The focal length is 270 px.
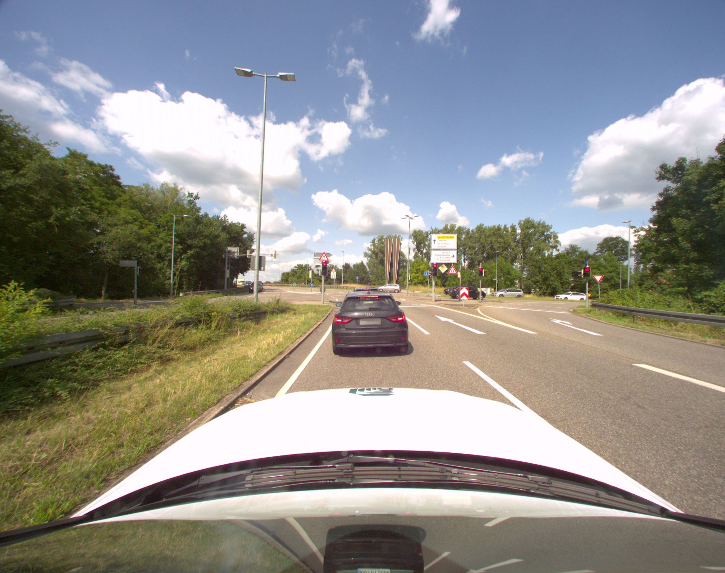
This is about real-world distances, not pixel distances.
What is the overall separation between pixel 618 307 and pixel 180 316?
56.2 feet

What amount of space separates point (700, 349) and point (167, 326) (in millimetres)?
12271

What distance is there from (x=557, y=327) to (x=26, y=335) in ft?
42.1

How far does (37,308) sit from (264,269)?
26.2 ft

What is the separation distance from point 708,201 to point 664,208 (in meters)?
5.74

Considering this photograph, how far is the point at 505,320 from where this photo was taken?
11.5m

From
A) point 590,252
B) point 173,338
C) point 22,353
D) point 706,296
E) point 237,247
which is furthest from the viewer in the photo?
point 590,252

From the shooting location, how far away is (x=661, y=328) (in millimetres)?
9886

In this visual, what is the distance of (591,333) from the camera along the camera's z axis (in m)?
8.83

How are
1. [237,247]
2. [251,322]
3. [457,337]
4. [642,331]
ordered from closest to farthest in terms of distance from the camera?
[457,337] < [251,322] < [642,331] < [237,247]

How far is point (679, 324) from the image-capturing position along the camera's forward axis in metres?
10.1

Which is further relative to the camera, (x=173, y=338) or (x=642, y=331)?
(x=642, y=331)

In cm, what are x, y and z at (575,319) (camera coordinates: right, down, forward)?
(1010, 165, 1315)

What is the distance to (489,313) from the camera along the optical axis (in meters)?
13.9

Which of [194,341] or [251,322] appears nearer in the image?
[194,341]

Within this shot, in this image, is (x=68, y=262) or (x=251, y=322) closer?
(x=251, y=322)

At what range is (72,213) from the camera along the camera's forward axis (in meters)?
15.3

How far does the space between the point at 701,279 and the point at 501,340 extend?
1971cm

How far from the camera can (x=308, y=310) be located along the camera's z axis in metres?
15.0

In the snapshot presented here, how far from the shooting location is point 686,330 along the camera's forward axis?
30.2 feet

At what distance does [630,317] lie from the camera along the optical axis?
12.9 meters

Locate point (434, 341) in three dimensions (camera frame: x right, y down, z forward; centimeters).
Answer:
(180, 151, 730)

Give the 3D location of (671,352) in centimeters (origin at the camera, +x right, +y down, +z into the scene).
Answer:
(718, 157, 641)
